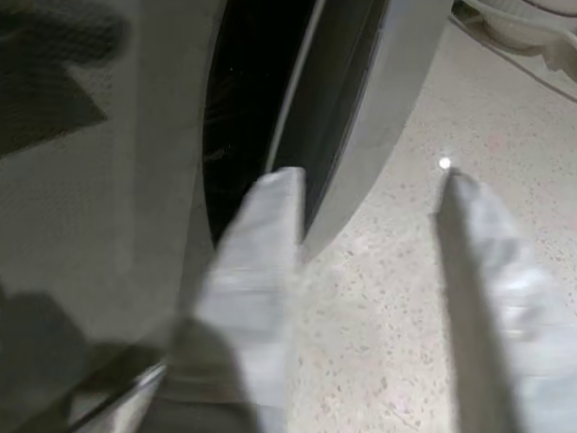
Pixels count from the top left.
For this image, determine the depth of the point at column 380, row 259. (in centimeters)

33.8cm.

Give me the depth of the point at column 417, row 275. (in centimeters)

33.6cm.

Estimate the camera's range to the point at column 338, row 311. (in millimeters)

309mm.

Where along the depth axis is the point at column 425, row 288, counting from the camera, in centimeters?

33.1cm.

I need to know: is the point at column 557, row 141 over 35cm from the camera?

Yes.

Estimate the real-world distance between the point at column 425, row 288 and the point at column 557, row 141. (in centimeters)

22.0cm.

